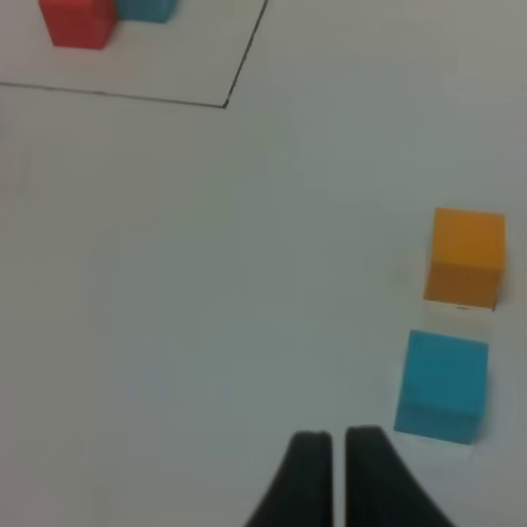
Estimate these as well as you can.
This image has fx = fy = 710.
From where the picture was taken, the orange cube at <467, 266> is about 15.5 inches away.
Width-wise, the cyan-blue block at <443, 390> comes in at 1.6 inches.
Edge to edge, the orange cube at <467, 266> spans 1.6 inches.
